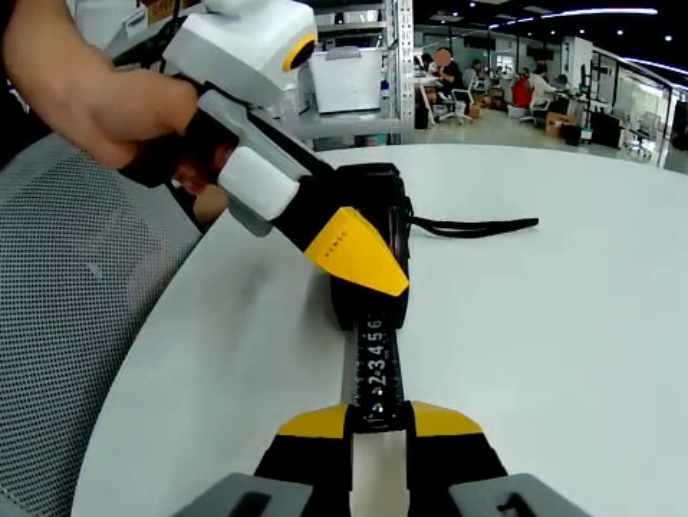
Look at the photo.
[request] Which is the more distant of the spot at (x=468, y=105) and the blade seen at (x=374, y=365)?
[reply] Probably the spot at (x=468, y=105).
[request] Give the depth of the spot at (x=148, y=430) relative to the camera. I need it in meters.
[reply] 0.132 m or so.
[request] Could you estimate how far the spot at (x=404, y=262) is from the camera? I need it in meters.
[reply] Close to 0.161 m.
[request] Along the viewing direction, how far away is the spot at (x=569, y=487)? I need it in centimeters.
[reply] About 7.9 cm.
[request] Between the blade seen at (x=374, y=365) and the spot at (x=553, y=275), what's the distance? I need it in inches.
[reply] The distance is about 6.6 in.
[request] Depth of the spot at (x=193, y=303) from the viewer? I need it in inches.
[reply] Maybe 8.8 in.
